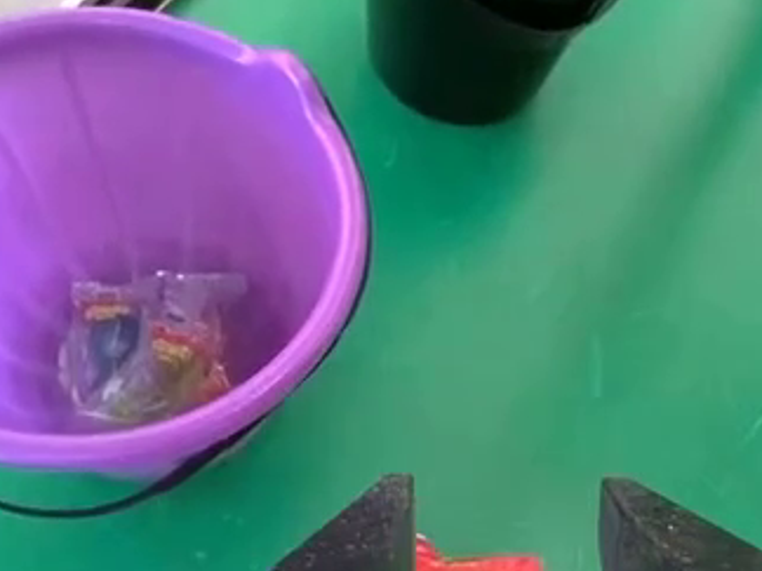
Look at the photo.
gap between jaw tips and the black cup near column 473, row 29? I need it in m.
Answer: 0.315
